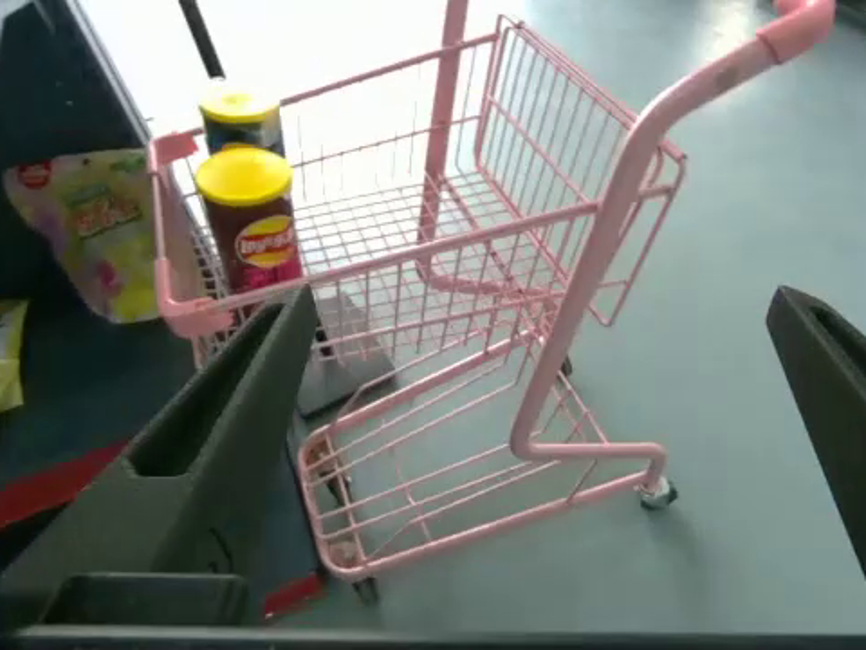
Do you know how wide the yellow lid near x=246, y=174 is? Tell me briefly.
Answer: Just about 6.7 cm.
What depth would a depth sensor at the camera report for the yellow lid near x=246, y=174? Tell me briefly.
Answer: It's about 43.9 cm away.
